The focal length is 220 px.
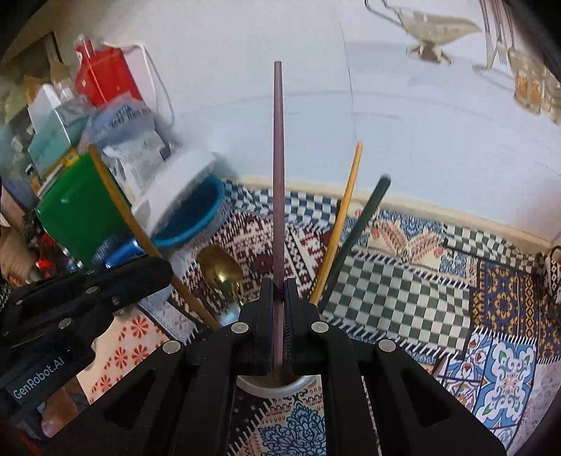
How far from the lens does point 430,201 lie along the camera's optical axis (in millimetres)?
261

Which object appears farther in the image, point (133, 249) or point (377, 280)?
point (133, 249)

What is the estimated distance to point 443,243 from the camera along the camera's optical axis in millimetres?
241

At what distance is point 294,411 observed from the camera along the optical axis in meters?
0.18

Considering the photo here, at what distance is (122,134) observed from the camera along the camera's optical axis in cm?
26.0

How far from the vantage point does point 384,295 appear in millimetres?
243

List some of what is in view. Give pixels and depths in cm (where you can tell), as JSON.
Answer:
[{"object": "white cup", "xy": [277, 386], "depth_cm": 13.6}, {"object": "yellow stick", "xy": [339, 224]}, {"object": "patterned mat", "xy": [403, 291], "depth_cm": 23.7}, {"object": "dark stick", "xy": [355, 234]}, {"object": "purple chopstick", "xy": [278, 175], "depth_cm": 13.1}, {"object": "gold spoon", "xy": [221, 274], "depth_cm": 16.5}]

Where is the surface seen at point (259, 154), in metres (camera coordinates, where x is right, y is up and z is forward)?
(-0.024, 0.134, 0.355)

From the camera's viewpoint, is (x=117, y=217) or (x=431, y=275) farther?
(x=117, y=217)

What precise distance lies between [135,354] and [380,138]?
0.49 m

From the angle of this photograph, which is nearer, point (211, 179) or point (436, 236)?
point (436, 236)

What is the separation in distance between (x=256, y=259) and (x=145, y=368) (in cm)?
28.2

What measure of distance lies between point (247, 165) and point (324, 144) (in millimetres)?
161

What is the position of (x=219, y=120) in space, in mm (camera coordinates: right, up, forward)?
(-94, 192, 330)

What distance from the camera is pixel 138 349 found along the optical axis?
0.873 feet

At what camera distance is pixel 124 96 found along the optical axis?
0.28 m

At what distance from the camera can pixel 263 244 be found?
0.35 metres

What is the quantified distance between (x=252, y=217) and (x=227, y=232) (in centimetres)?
5.3
